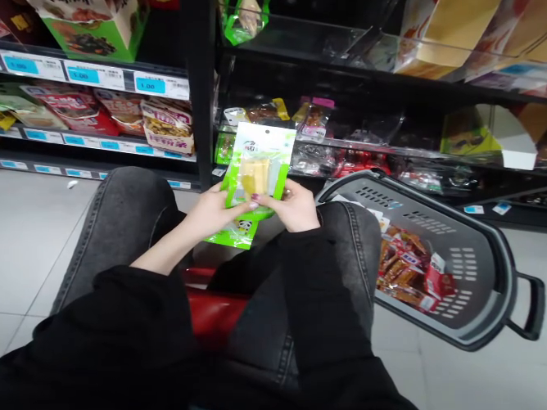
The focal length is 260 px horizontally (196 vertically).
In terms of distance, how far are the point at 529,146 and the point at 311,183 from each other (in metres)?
0.541

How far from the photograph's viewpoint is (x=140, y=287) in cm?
29.8

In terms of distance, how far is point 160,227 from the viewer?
380mm

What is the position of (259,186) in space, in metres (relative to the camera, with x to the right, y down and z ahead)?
(-0.022, -0.038, 0.372)

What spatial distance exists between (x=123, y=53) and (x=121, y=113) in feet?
0.620

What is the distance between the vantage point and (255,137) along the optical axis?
34.9cm

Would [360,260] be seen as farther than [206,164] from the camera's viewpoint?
No

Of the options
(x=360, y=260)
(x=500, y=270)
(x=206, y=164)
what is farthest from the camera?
(x=500, y=270)

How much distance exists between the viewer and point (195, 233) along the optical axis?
1.110 ft

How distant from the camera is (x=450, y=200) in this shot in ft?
3.433

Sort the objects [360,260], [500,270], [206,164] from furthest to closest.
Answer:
[500,270]
[206,164]
[360,260]

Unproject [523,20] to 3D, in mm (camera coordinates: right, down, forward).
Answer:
(339, -332, 337)

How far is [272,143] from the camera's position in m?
0.360

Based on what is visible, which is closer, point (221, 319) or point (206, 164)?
point (221, 319)

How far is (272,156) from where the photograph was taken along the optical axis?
0.365 metres

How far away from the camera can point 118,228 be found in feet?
1.130

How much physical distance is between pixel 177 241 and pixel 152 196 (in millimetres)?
112

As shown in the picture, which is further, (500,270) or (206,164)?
(500,270)

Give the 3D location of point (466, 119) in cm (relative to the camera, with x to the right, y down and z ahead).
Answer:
(47.3, -28.5, 65.6)

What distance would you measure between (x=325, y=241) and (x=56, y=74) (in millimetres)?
485

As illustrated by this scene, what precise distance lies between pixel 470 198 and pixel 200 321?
1047 millimetres

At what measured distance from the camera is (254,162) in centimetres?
35.8

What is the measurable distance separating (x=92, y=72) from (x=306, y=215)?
398 mm
